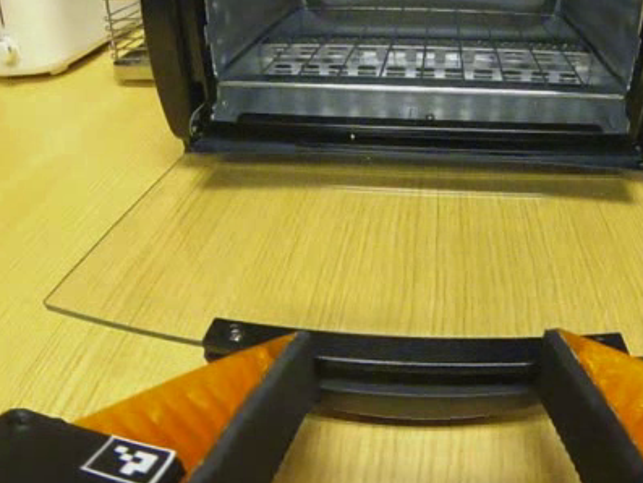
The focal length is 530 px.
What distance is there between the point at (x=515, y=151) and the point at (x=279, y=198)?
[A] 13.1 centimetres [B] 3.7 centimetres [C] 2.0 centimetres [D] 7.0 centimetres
[A]
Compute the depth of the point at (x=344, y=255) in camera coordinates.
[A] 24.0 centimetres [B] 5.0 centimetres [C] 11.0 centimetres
[A]
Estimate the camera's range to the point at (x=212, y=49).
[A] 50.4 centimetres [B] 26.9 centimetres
[B]
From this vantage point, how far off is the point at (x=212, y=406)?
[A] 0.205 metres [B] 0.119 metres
[B]
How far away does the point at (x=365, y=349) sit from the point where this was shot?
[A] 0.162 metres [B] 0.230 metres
[A]
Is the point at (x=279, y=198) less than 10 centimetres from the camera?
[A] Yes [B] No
[B]
